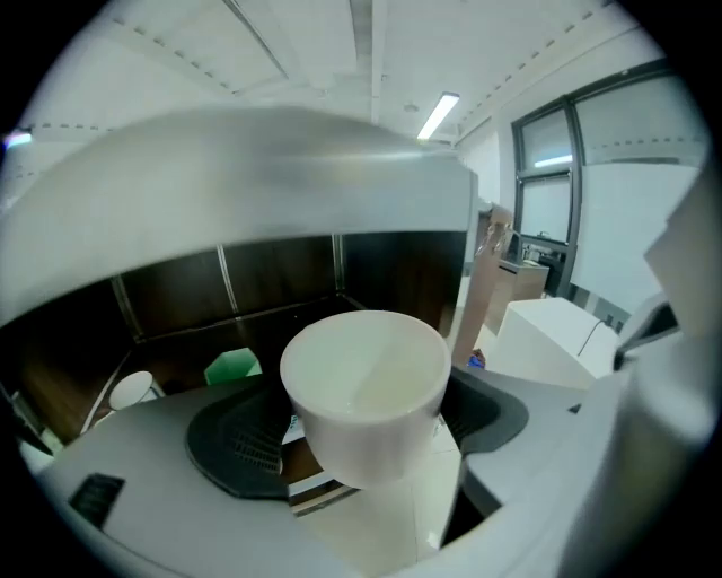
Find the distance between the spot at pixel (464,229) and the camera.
about 7.4 inches
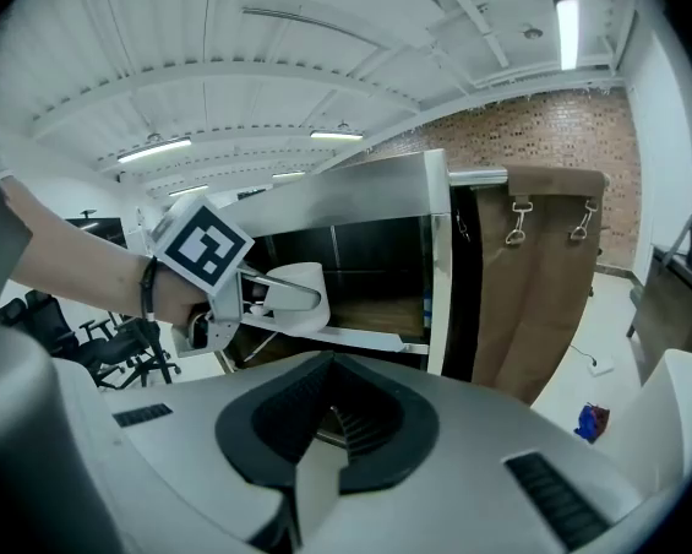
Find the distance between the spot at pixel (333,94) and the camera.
about 83.4 inches
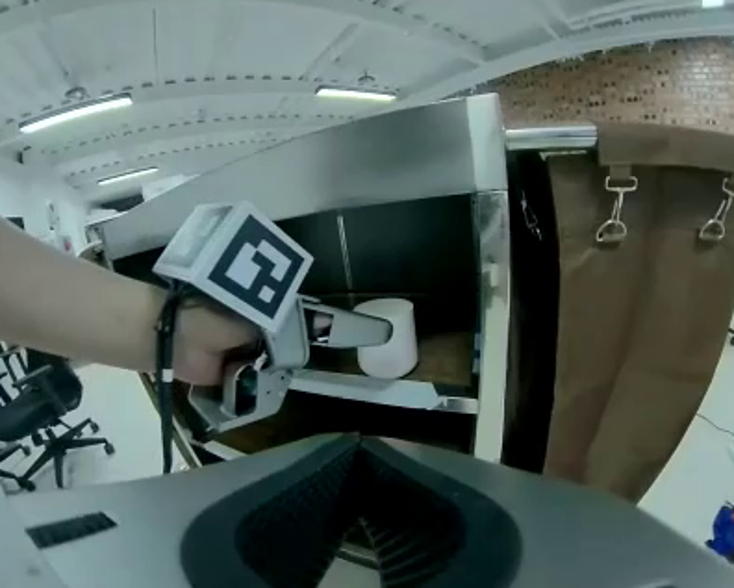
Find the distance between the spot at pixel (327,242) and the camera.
about 30.8 inches
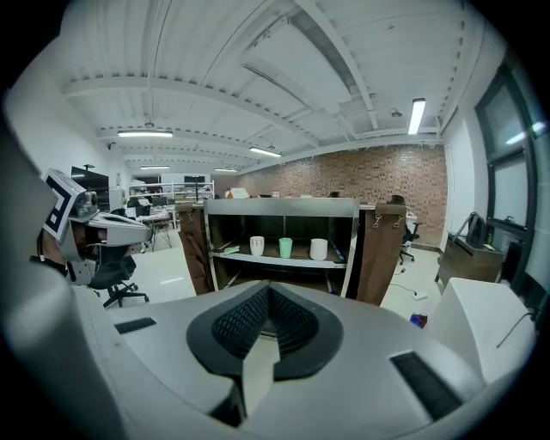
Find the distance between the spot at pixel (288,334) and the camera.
about 3.1 inches
